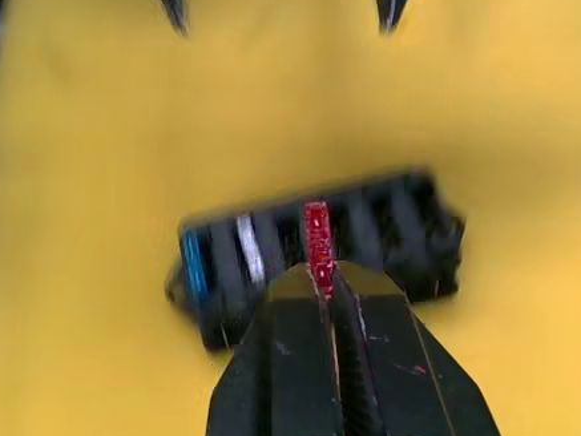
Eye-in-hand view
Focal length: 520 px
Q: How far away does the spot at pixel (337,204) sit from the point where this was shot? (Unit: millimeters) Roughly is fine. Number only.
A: 177
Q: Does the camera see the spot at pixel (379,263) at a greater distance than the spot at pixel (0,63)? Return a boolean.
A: false
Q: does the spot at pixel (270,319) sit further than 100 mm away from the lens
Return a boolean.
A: false
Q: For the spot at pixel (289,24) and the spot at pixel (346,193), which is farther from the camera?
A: spot at pixel (289,24)
